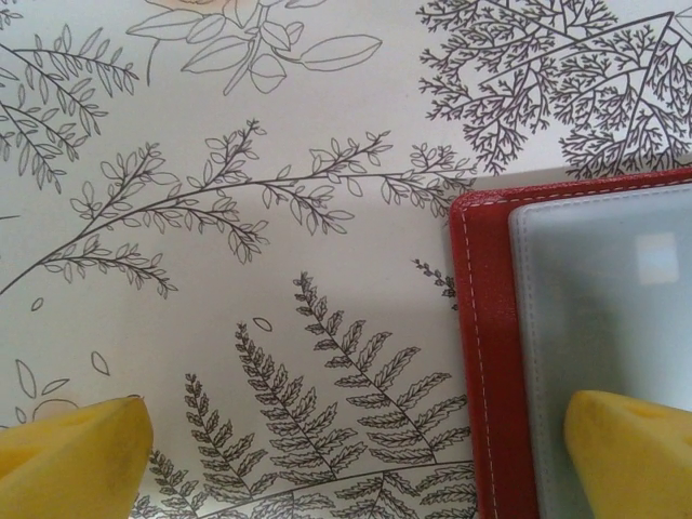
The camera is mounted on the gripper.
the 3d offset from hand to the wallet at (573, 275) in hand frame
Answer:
right: 48 millimeters / up: 28 millimeters / forward: 14 millimeters
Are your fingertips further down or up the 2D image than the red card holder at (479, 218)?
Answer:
down
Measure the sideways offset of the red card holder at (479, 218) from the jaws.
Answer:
right: 28 millimeters
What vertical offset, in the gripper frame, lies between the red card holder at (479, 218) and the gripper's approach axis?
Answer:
up: 38 millimeters
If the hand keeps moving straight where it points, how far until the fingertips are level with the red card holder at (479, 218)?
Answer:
22 millimeters
